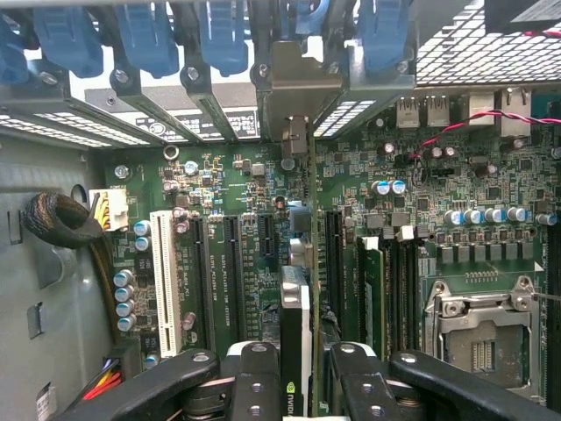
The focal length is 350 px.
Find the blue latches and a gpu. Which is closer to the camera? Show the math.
Blue latches: pixel (141, 36), depth ≈ 8.4 cm
Gpu: pixel (295, 325), depth ≈ 12.4 cm
Depths: 8.4 < 12.4
Answer: blue latches
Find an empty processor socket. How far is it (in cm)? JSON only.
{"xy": [480, 327], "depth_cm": 21.9}
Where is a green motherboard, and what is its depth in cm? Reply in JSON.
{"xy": [237, 175], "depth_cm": 21.0}
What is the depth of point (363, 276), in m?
0.211
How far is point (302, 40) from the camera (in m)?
0.098
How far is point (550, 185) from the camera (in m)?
0.217
